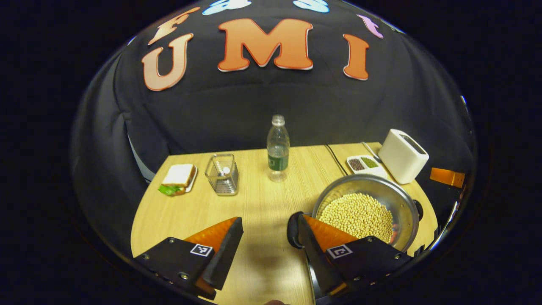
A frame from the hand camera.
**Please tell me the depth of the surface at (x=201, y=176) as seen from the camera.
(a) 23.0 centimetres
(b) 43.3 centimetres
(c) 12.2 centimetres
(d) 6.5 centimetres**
(b)

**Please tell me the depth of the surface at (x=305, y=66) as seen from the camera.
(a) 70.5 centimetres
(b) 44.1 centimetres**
(b)

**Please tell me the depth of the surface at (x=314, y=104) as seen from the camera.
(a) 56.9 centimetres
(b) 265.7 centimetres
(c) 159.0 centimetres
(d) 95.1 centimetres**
(a)

